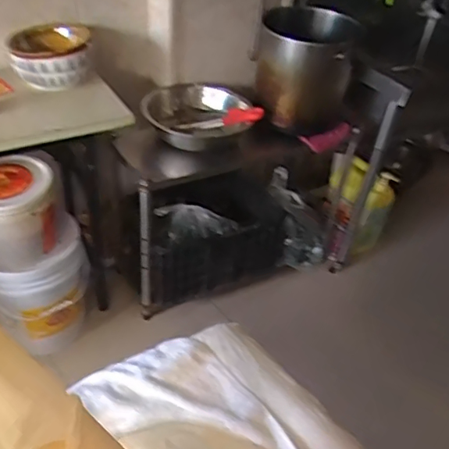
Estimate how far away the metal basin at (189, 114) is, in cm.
162.1
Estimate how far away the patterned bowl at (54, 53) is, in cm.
142.8
